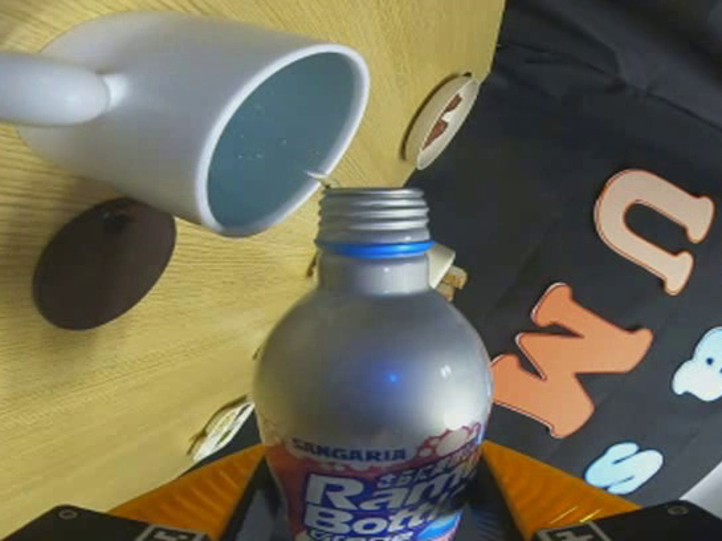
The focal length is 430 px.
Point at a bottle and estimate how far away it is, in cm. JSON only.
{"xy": [372, 382], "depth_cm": 9.2}
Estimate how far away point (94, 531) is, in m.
0.06
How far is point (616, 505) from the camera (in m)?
0.08
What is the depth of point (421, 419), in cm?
9.3
